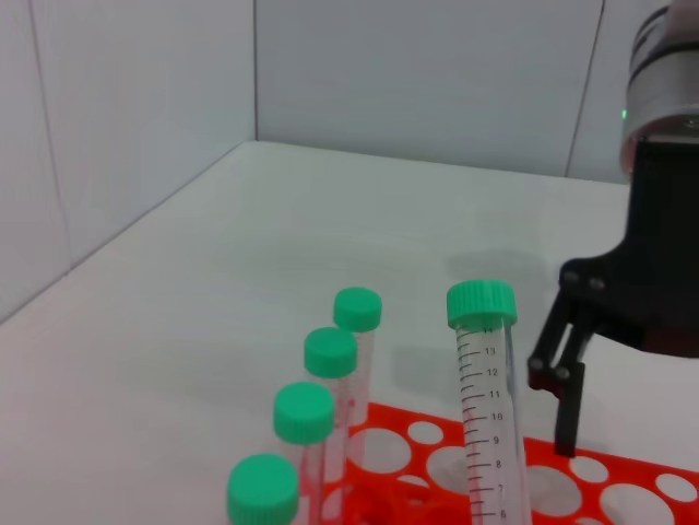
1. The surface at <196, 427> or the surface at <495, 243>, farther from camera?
surface at <495, 243>
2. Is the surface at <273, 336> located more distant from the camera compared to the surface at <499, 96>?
No.
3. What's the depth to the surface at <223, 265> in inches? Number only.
21.2
